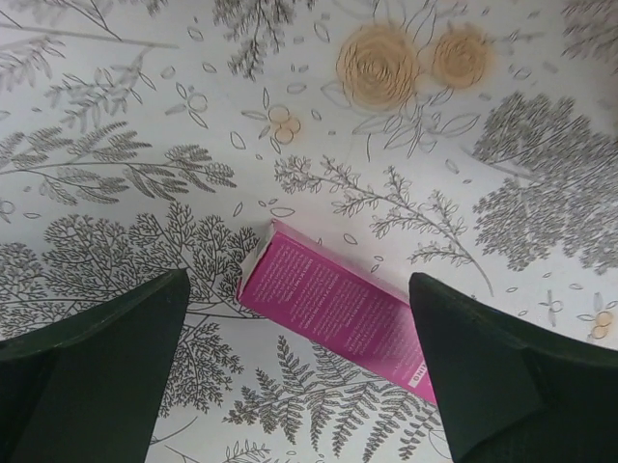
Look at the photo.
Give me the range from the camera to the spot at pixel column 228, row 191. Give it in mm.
178

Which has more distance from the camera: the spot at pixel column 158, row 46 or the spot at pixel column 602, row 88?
spot at pixel column 602, row 88

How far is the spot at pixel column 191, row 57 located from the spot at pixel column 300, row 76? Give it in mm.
49

